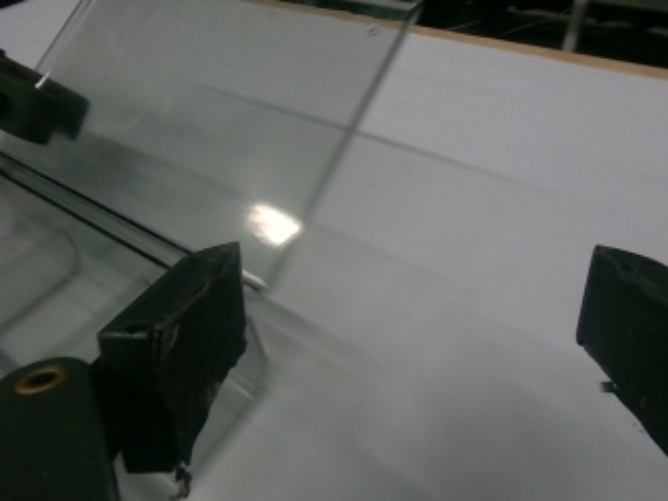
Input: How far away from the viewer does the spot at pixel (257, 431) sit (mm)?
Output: 166
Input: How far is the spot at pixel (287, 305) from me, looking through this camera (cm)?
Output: 20.4
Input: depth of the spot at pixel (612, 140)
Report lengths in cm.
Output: 26.1
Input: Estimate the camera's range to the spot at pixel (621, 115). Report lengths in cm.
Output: 27.8
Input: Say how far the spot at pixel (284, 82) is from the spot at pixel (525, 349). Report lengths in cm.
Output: 25.1
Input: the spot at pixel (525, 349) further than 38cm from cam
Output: no
